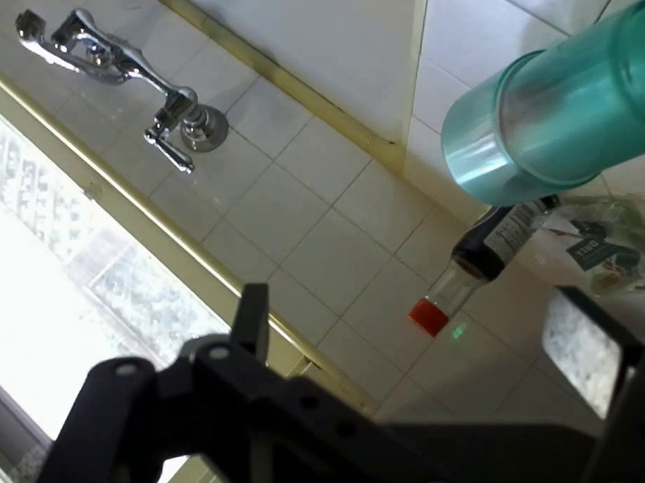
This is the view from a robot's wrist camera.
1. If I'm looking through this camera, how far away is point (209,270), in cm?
It's roughly 75.7cm from the lens.
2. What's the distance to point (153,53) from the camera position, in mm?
I'd say 841mm.
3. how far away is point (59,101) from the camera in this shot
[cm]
Roughly 84.8cm.
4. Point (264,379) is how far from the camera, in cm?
I'd say 10.1cm.
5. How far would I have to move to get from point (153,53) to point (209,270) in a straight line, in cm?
roughly 37.8cm
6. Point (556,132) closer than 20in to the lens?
yes
